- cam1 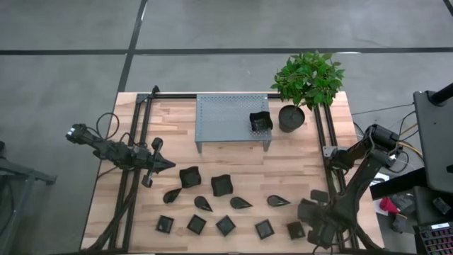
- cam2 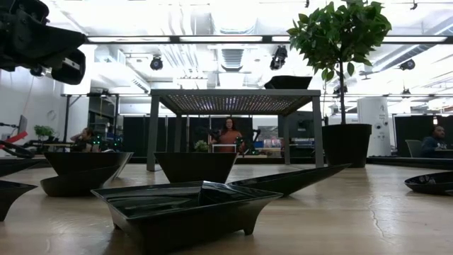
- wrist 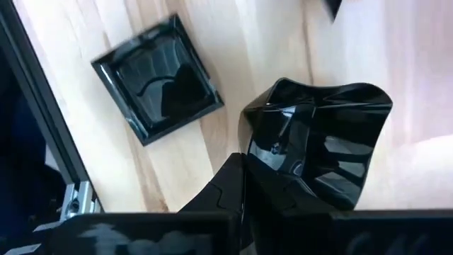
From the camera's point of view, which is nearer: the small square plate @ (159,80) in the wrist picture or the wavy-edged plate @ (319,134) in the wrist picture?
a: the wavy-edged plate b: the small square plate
a
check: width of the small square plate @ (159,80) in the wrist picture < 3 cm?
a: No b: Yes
a
